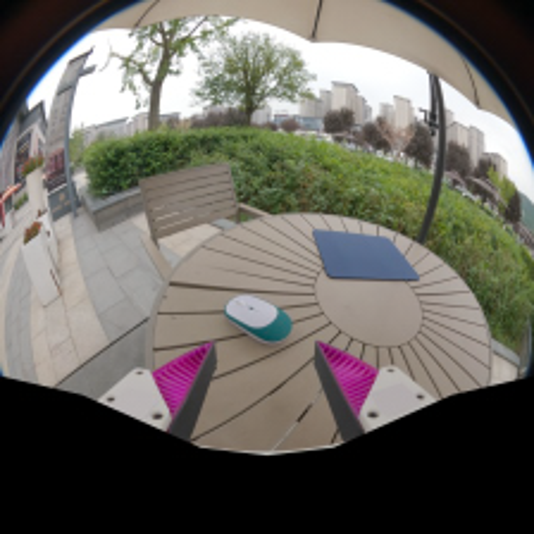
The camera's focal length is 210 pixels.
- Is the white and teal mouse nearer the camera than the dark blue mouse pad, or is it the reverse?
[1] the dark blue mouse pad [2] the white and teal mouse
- [2]
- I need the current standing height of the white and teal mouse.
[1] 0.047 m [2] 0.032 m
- [2]
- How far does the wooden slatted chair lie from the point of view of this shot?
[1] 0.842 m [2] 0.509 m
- [1]
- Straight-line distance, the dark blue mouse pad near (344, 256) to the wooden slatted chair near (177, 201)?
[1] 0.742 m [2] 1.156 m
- [1]
